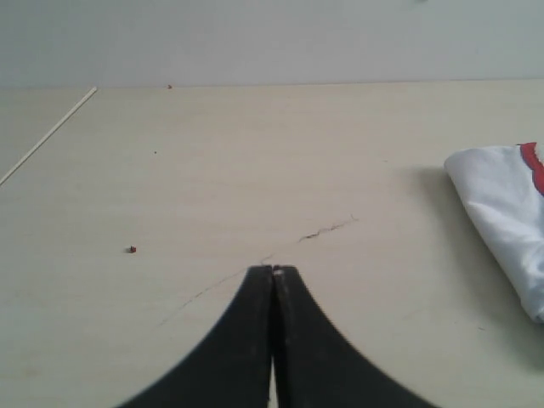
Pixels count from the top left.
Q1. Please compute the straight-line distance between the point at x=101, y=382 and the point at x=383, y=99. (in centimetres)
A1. 49.5 centimetres

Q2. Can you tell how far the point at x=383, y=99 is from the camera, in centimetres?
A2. 60.4 centimetres

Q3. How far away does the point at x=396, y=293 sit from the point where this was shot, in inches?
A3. 12.7 inches

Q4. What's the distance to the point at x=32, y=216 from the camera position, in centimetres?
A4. 42.7 centimetres

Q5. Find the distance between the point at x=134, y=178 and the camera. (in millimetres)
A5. 475 millimetres

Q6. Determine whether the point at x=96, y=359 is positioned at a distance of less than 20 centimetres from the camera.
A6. no

